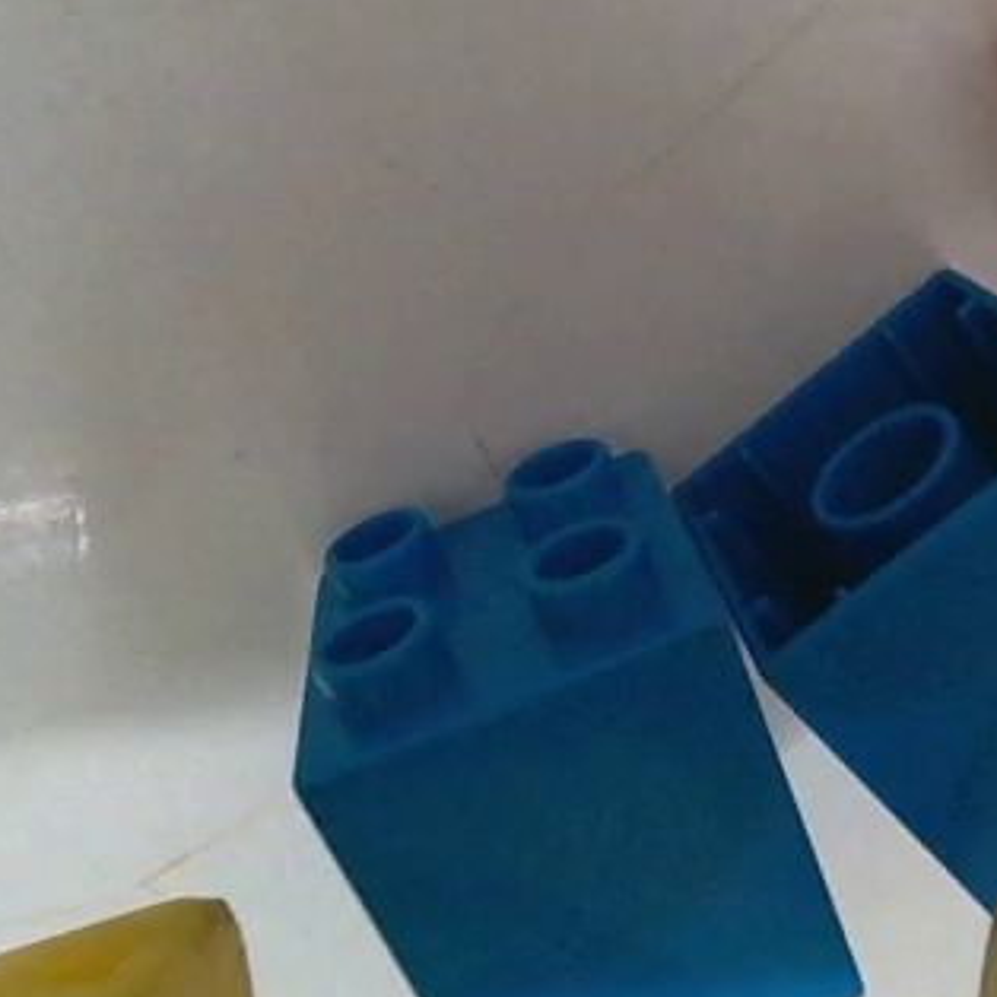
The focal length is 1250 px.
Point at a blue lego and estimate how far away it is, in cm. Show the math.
Position in the image: (544, 785)
Edges: (342, 862), (756, 702)
Apparent span = √((756 − 342)² + (862 − 702)²) = 444 px
Real span ≈ 3.1 cm
Depth = focal length × real span / apparent span = 1250 × 3.1 / 444 = 8.7 cm
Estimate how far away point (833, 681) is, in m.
0.086
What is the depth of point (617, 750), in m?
0.086
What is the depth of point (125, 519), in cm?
10.7
